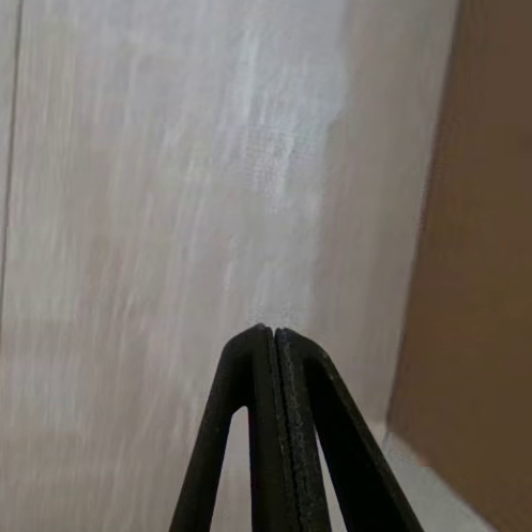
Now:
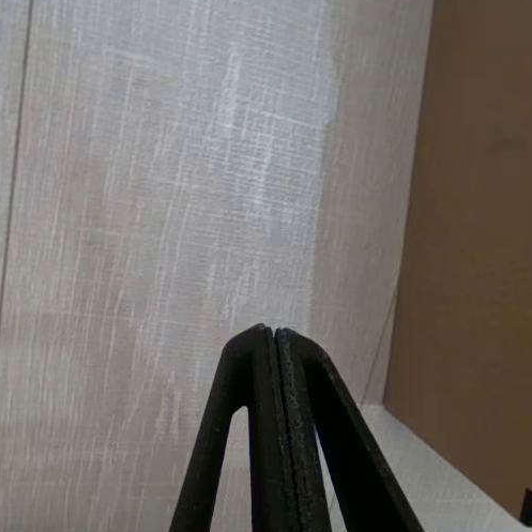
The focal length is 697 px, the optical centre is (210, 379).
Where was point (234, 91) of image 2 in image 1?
[251, 72]
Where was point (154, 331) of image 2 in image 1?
[168, 336]
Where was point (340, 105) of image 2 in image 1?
[369, 84]
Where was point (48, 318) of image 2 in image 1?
[52, 326]
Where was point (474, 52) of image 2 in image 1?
[521, 20]
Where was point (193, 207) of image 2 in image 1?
[207, 201]
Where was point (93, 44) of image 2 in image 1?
[92, 24]
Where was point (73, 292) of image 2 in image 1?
[78, 297]
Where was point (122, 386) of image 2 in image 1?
[134, 397]
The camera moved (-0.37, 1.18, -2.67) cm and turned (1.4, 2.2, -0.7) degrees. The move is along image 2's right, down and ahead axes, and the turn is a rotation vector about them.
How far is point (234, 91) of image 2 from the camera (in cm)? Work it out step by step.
Match in image 1: (251, 72)
Lens distortion: small
With the camera's turn undone = (251, 72) rotated by (-1.4, -2.2, 0.7) degrees = (228, 93)
Parallax in x = 228 − 234 = -6 px, too small to triangulate
Estimated depth ≈ 30.7 cm
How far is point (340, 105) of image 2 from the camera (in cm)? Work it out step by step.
Match in image 1: (369, 84)
Lens distortion: small
With the camera's turn undone = (369, 84) rotated by (-1.4, -2.2, 0.7) degrees = (343, 108)
Parallax in x = 343 − 340 = 3 px, too small to triangulate
Estimated depth ≈ 32.5 cm
